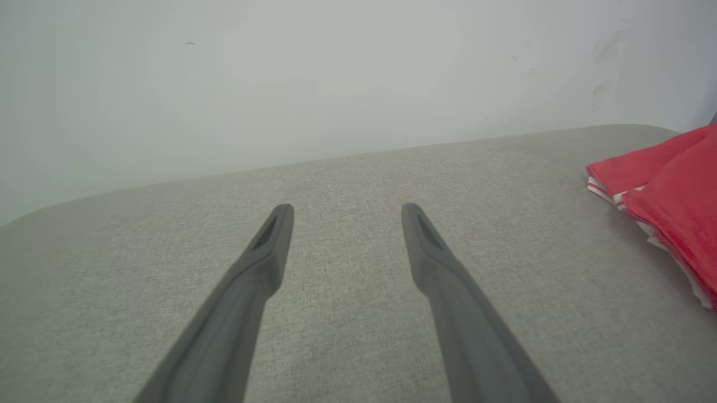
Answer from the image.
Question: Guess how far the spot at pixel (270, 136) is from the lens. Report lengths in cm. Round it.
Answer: 54

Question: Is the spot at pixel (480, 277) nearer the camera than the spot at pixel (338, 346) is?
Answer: No.

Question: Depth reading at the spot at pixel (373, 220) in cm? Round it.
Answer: 27

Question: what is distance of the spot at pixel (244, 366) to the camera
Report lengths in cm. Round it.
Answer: 6

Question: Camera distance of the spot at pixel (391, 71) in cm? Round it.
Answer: 52

